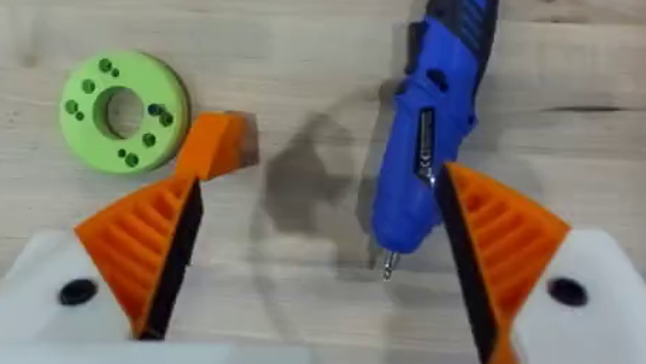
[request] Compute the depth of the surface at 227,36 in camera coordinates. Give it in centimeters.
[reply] about 37.0 centimeters
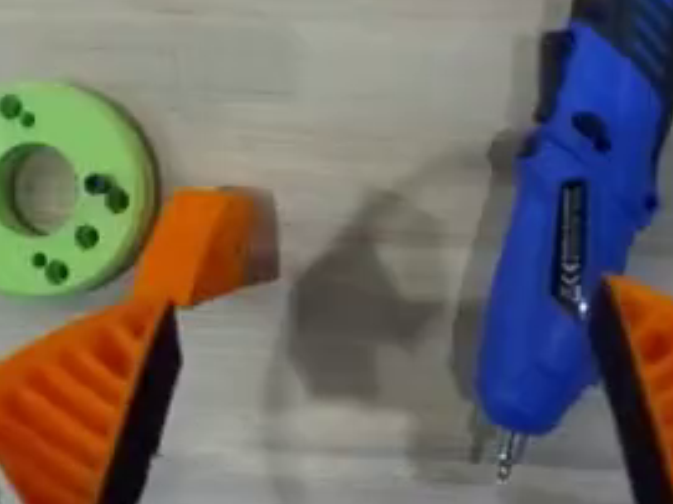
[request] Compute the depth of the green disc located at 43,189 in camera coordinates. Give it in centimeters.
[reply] about 38.8 centimeters
